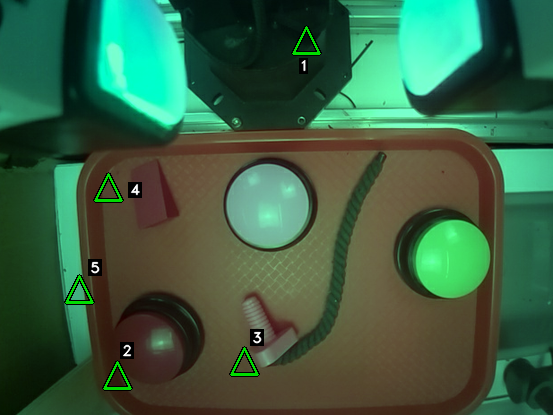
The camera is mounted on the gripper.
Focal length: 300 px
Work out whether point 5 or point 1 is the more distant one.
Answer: Point 5.
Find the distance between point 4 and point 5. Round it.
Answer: 12 cm.
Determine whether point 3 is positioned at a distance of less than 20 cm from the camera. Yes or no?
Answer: No.
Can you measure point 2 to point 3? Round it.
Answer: 14 cm.
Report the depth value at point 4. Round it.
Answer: 30 cm.
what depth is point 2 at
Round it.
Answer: 30 cm.
